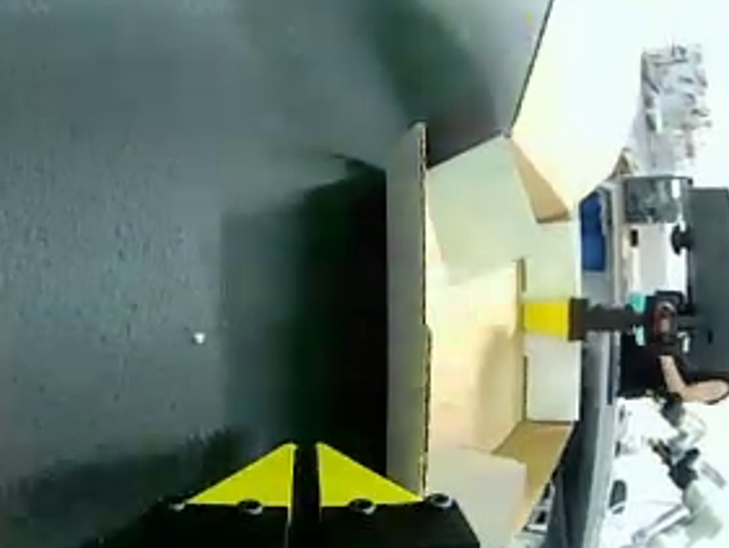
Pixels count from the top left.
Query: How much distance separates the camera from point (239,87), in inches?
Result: 4.6in
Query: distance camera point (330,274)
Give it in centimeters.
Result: 14.9cm
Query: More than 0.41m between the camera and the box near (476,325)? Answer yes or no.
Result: No
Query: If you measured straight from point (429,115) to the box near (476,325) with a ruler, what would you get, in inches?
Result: 4.0in
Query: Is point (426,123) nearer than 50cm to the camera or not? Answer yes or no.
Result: Yes
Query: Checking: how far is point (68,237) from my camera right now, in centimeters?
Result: 7.9cm
